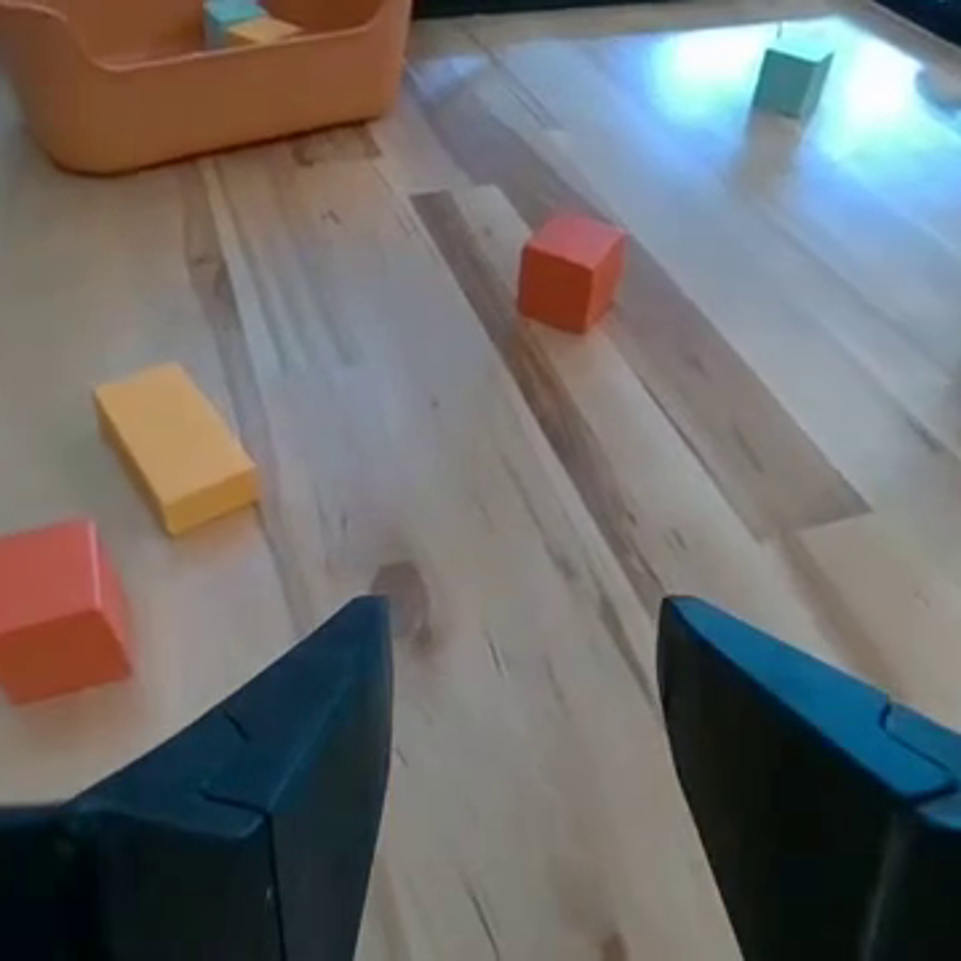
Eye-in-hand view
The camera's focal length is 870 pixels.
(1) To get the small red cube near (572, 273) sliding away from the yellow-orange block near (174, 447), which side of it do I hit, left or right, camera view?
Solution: left
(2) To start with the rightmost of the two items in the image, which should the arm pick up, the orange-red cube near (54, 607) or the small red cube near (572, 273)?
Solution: the small red cube
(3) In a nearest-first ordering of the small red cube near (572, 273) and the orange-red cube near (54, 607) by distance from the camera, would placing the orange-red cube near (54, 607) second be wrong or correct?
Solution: wrong
